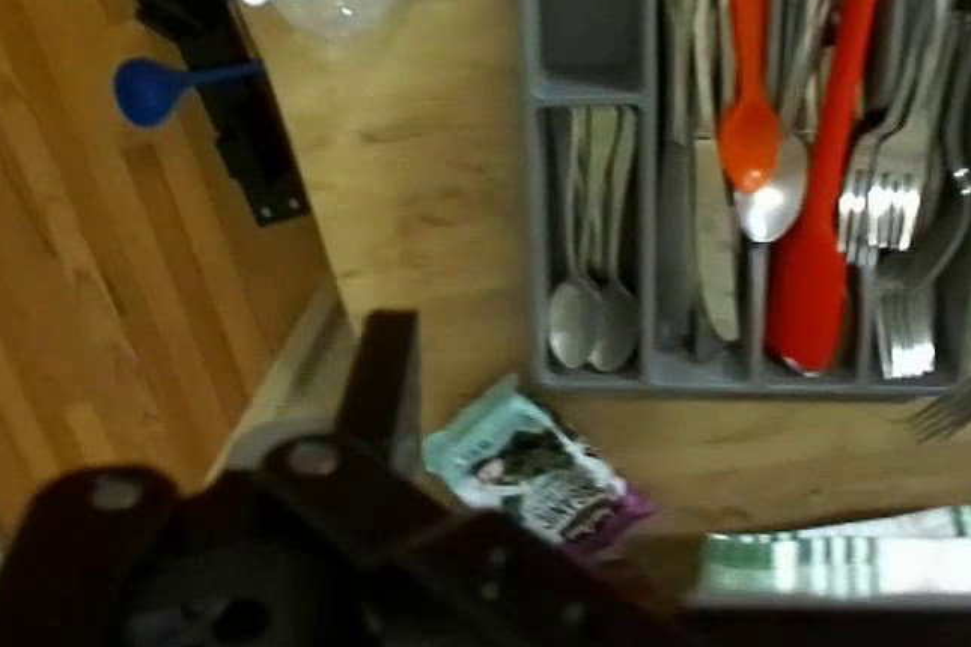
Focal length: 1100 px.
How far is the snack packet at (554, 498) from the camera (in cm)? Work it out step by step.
Actual size ≈ 13.7 cm
Edge pixels: (458, 417), (610, 545)
Apparent size = √((610 − 458)² + (545 − 417)²) = 199 px
Depth = focal length × actual size / apparent size = 1100 × 13.7 / 199 = 75.7 cm
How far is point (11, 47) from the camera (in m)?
1.648
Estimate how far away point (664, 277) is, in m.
0.657
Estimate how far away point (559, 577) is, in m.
0.089
